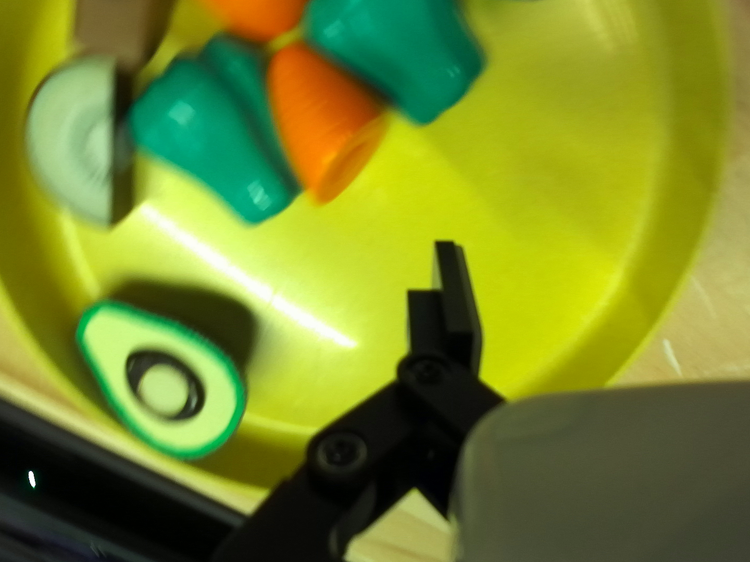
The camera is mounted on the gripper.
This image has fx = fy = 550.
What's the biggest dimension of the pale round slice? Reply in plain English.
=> It's 0.05 metres long.
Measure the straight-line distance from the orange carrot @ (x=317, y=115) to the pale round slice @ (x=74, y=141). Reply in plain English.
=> It's about 0.07 metres.
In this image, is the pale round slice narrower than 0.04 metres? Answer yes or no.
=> Yes.
